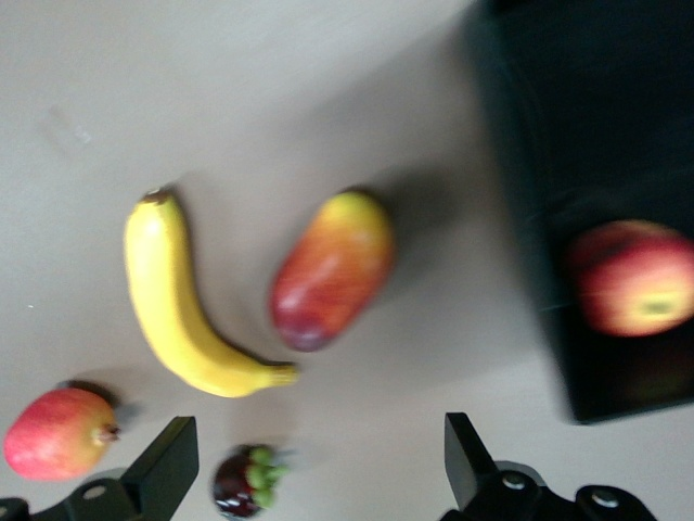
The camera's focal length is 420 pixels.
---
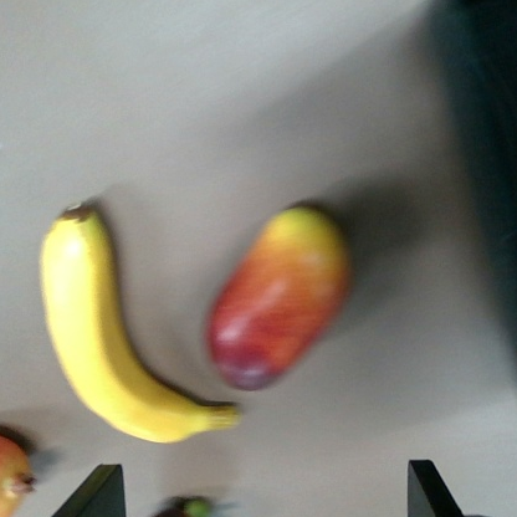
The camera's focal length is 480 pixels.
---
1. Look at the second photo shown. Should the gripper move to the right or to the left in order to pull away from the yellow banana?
right
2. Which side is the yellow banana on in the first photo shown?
left
